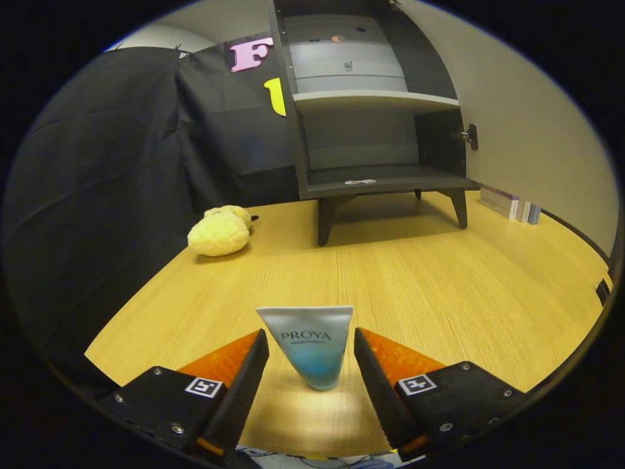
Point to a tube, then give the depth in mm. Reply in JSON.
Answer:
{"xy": [308, 345], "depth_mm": 119}

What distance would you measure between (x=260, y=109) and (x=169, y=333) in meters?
0.917

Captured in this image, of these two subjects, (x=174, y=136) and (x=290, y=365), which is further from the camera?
(x=174, y=136)

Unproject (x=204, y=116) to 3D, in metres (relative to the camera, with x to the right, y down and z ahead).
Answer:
(-0.484, -0.611, 0.727)

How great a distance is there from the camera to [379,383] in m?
0.076

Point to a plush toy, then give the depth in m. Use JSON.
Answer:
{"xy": [218, 232], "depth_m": 0.399}

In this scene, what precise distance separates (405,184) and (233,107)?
0.842m

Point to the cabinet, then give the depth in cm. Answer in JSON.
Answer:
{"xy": [372, 117], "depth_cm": 50.0}

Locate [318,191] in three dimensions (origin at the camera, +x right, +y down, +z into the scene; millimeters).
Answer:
(9, -84, 354)

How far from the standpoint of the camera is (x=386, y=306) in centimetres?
25.0

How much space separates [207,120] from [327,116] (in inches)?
23.39

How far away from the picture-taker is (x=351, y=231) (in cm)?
44.4

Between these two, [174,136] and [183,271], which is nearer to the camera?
[183,271]

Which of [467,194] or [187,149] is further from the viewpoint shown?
[187,149]

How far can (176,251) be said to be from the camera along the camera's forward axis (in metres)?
0.778

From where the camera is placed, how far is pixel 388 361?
92 millimetres

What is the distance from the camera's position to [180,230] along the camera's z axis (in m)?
0.803

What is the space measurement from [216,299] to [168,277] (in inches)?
6.99

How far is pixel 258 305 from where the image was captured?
0.939 feet

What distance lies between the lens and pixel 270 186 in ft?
2.776
